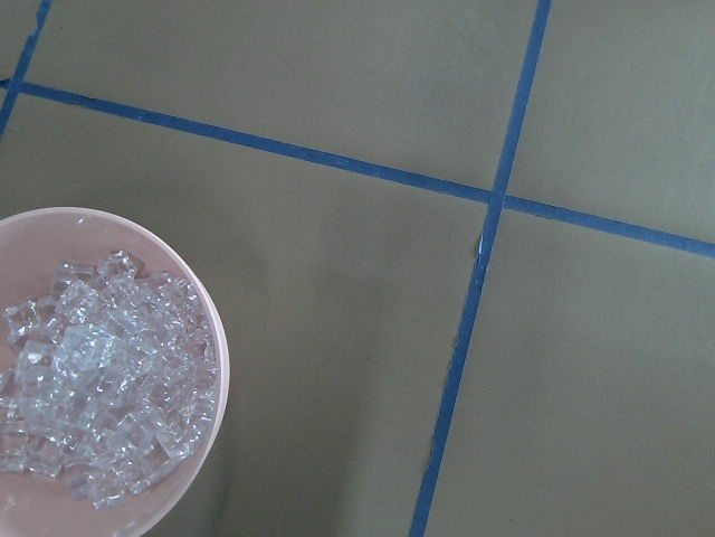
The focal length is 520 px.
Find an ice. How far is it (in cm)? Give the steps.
Pixel: (107, 391)
Edge pixels: (108, 255), (108, 507)
Span in the image = 507 - 255 = 252 px
Physical span: about 16.6 cm
Distance = focal length * physical span / span in the image = 520 * 16.6 / 252 = 34.3 cm
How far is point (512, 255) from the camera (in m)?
0.384
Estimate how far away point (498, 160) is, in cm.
39.5
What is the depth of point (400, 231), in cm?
39.1
